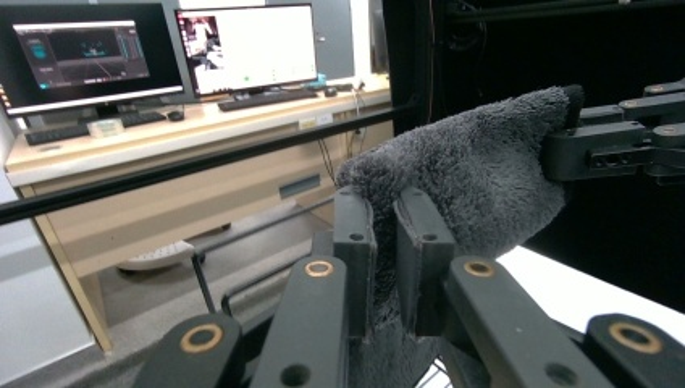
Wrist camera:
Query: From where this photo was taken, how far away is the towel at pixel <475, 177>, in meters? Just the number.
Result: 0.149
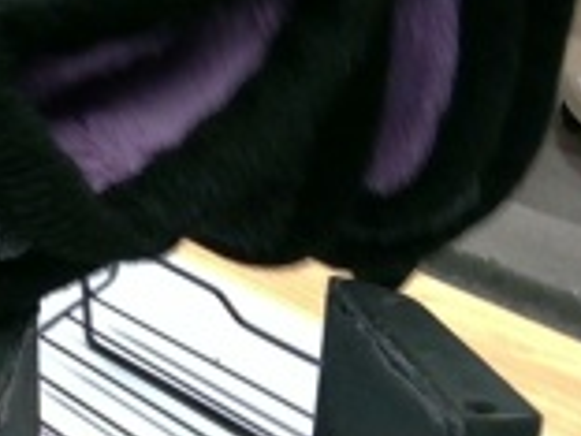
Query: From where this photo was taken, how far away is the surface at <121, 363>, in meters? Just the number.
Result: 0.378
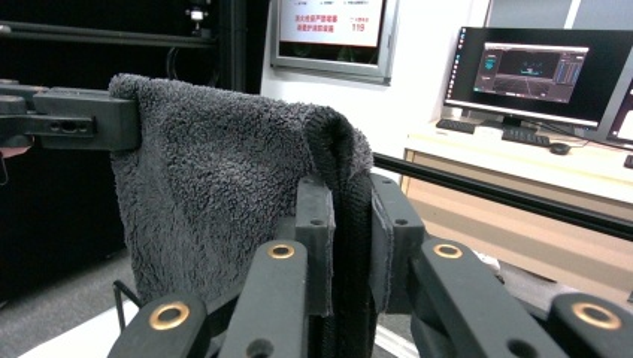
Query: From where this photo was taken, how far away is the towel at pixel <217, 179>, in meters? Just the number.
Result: 0.128
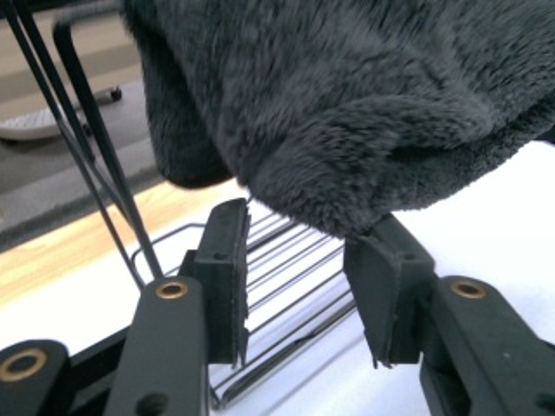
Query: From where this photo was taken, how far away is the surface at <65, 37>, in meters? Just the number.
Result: 0.090
